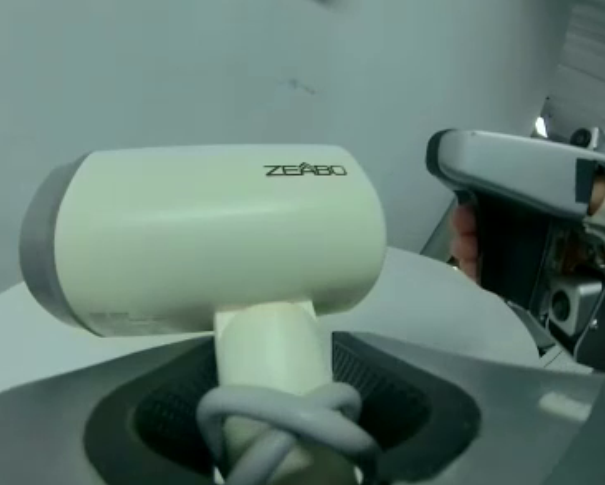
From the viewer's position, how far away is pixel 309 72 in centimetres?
35.5

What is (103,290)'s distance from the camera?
6.8 cm

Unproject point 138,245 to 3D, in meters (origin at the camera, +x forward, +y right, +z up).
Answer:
(0.068, -0.051, -0.002)

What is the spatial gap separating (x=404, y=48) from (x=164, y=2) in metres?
0.46

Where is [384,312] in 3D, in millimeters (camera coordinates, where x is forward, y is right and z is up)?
(466, 155, -133)

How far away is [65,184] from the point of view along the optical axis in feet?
0.21

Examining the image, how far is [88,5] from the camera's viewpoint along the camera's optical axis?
0.15 m

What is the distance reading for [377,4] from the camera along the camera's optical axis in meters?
0.33

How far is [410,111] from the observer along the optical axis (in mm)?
539

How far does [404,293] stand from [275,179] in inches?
20.19

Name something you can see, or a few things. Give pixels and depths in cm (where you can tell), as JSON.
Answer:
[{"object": "dryer", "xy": [209, 235], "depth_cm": 7.3}, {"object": "grey cord", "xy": [278, 429]}]

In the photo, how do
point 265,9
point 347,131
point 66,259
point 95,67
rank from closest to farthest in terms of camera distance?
point 66,259 < point 95,67 < point 265,9 < point 347,131

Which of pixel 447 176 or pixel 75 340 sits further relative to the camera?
pixel 75 340

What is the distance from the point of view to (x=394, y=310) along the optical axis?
47.8cm

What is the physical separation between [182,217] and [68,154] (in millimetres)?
341

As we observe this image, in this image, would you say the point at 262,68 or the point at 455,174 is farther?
the point at 262,68

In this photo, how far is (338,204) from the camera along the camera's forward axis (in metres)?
0.09

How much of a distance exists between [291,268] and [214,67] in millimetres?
336
